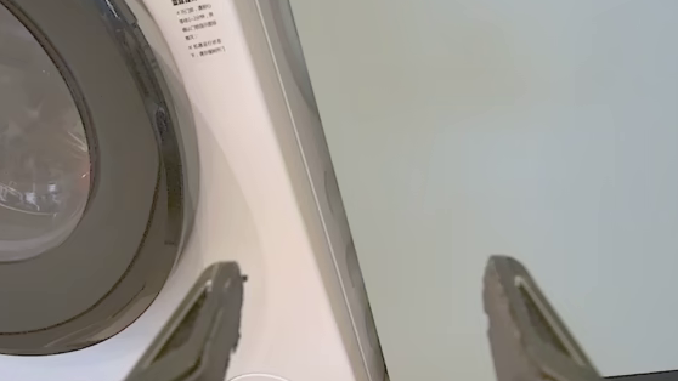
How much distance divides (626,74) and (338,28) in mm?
229

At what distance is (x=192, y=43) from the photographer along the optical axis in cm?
47.3

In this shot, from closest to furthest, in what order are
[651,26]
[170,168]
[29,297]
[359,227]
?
1. [651,26]
2. [170,168]
3. [359,227]
4. [29,297]

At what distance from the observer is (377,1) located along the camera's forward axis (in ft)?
1.469

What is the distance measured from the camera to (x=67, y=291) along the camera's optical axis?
0.589m

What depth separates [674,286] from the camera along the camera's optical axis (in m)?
0.551

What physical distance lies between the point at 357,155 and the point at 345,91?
0.060m

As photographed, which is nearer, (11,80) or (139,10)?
(139,10)

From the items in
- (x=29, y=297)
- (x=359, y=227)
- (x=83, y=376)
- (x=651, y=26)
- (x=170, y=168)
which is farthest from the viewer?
(x=83, y=376)

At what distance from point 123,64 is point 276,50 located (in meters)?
0.118

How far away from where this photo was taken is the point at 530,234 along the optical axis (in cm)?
53.7

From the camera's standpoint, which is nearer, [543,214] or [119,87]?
[119,87]

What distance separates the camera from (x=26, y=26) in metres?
0.479

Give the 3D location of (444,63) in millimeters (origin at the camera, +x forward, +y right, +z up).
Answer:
(466, 83, 100)

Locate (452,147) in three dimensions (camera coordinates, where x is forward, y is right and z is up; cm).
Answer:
(50.2, 9.7, 3.6)

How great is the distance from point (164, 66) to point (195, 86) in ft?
0.097

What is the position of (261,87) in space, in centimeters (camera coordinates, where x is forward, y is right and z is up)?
(48.7, -6.3, 8.4)

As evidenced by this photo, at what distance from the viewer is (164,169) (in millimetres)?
494

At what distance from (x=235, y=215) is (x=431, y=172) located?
0.185 m

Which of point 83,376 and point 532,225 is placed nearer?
point 532,225

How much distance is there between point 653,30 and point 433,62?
16.7 centimetres

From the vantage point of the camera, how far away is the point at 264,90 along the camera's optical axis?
489 millimetres

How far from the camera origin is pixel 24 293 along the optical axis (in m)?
0.607
